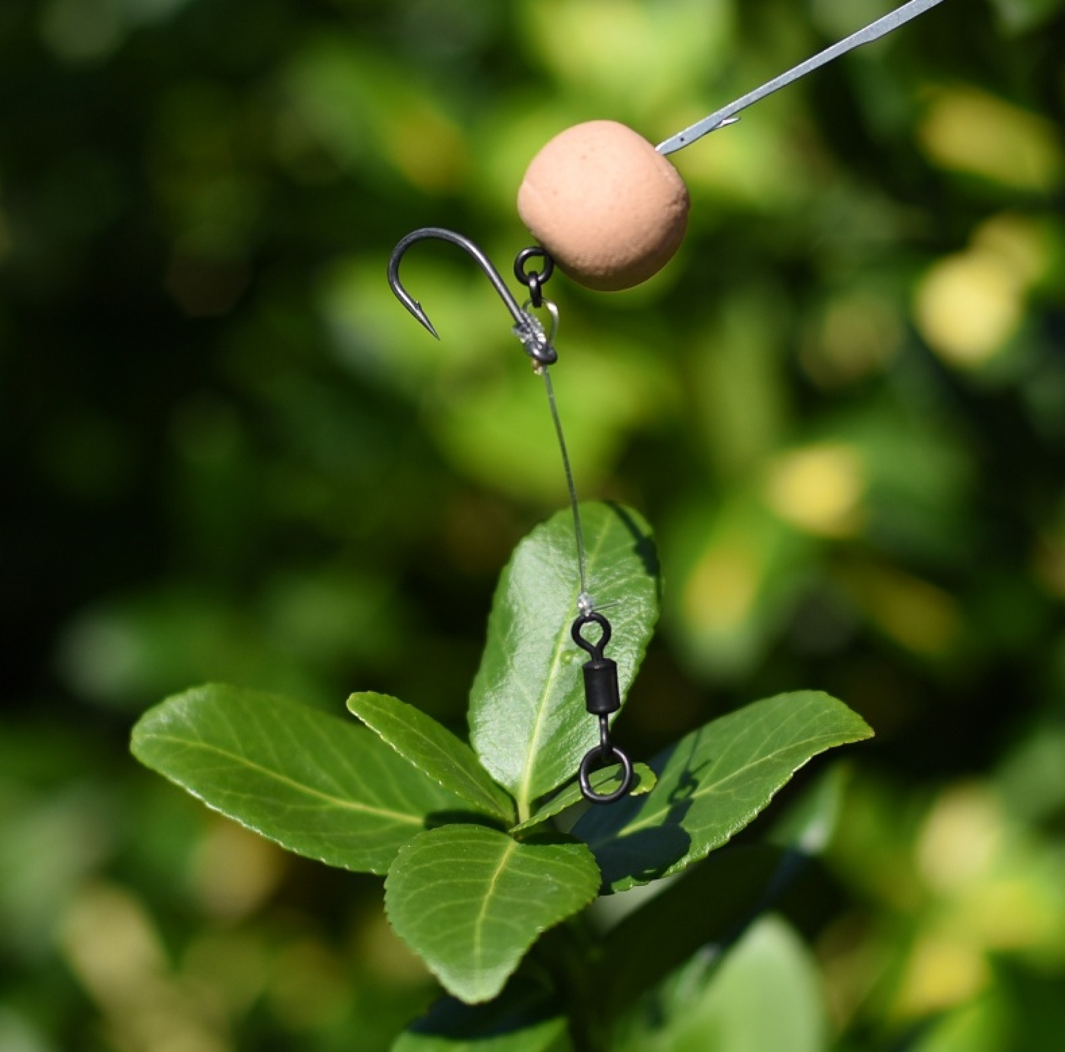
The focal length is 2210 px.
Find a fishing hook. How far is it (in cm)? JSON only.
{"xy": [517, 312], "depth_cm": 19.7}
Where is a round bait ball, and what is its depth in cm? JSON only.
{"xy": [605, 206], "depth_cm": 19.6}
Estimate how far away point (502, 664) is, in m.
0.210
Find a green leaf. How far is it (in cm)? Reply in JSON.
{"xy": [292, 774], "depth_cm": 21.0}
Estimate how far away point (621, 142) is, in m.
0.199
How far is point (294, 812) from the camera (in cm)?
20.6
